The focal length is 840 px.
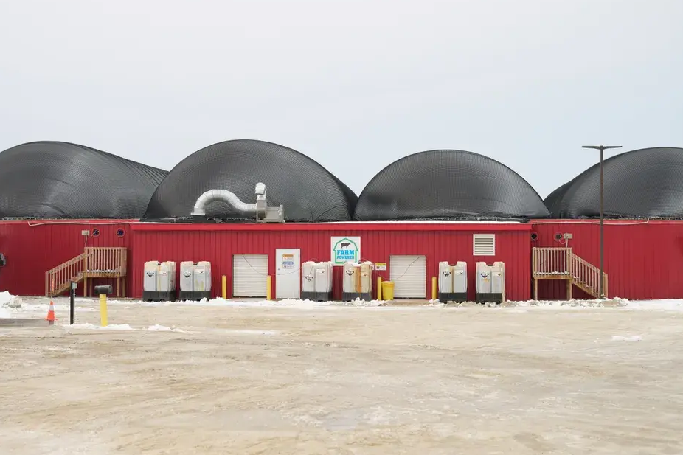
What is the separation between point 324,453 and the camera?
8.75m

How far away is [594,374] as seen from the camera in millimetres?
14411

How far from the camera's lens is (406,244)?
3556cm

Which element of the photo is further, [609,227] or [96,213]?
[96,213]

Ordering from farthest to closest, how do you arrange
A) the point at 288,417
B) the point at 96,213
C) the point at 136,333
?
the point at 96,213, the point at 136,333, the point at 288,417

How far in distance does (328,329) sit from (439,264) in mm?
12231

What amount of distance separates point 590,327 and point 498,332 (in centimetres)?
303

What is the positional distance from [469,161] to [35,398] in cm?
3170

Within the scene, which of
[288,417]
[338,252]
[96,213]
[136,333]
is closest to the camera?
[288,417]

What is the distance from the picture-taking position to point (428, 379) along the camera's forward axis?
13.7 metres

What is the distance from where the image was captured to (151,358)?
1609 centimetres

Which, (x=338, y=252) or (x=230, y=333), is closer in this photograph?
(x=230, y=333)

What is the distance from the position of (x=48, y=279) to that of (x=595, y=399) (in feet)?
106

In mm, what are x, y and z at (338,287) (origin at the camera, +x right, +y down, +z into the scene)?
(-108, 2575, 35881)

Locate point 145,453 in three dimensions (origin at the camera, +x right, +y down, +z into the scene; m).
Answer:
(-2.01, 2.33, 8.71)

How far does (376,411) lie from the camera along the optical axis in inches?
430

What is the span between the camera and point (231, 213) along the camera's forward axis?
39315 millimetres

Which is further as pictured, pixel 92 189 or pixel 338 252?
pixel 92 189

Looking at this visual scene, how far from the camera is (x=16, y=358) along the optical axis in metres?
16.0

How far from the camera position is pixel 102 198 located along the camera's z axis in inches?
1741

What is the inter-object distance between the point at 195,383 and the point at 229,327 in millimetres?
9772

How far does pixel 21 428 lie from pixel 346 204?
33.6 meters

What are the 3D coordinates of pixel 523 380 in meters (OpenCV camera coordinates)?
(2.95, 2.49, 13.62)
